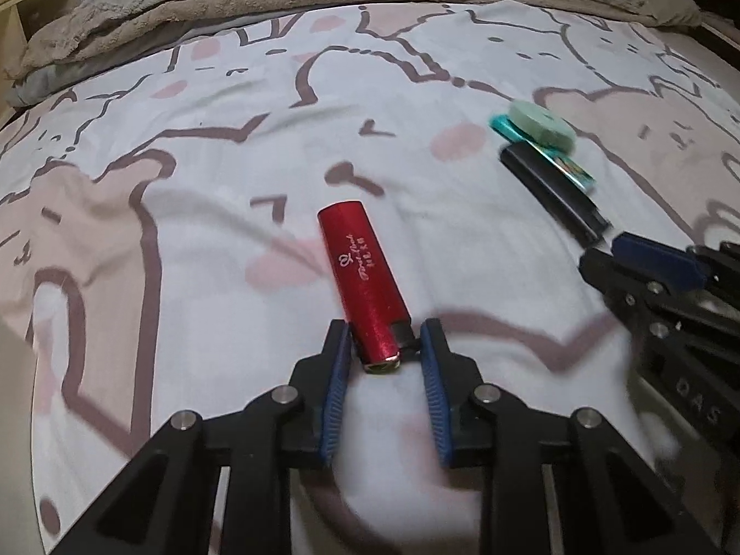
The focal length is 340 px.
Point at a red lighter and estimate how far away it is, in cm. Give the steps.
Location: (361, 276)
Endpoints: (339, 294), (393, 277)
Size in the image = √((393 − 339)² + (294 − 277)²) = 57 px
Physical size ≈ 2.2 cm
Depth = focal length × physical size ÷ size in the image = 340 × 2.2 ÷ 57 = 13.1 cm
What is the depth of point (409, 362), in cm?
11.2
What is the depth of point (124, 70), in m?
0.336
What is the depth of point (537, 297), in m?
0.126
